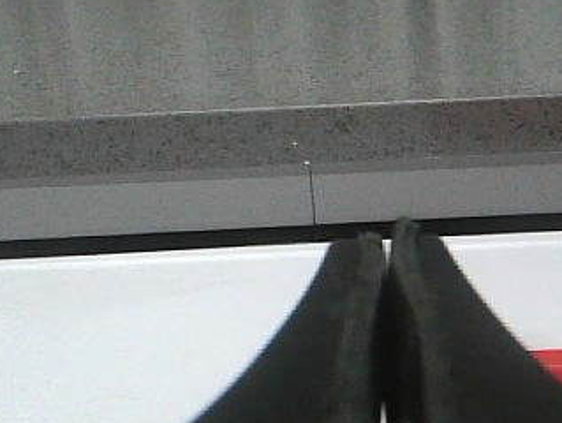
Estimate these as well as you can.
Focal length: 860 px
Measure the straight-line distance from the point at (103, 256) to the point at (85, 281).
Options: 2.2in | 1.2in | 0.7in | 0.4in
1.2in
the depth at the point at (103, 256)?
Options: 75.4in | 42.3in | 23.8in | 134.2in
23.8in
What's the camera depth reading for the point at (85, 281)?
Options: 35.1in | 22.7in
22.7in
